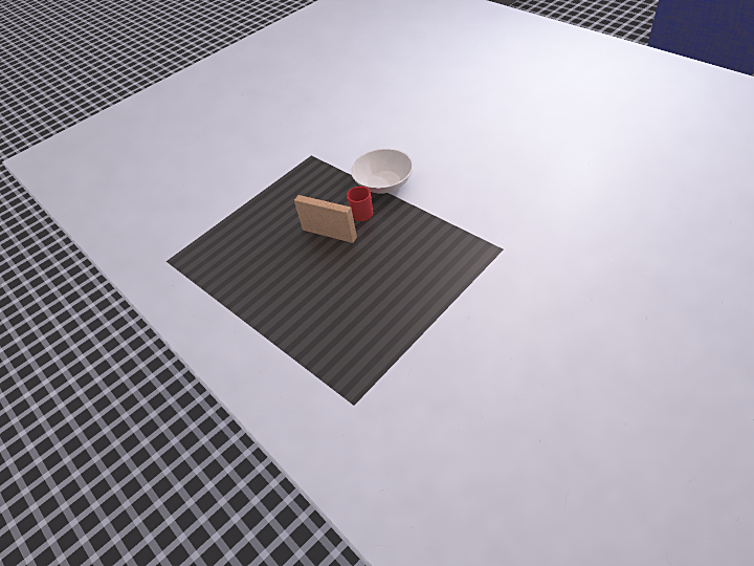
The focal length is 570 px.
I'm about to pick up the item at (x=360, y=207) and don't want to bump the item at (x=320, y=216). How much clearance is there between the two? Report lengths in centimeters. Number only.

3.6

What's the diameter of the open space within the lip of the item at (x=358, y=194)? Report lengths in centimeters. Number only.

3.7

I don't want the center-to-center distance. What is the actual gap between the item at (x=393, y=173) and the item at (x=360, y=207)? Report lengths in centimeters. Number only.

1.2

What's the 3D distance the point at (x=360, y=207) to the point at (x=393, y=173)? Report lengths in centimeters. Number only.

13.4

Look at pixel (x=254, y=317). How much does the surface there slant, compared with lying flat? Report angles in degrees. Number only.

0

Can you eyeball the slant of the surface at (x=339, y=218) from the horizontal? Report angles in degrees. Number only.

90

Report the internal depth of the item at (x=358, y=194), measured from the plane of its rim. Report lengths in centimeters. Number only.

4.3

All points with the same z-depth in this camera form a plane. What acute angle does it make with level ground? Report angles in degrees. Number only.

41

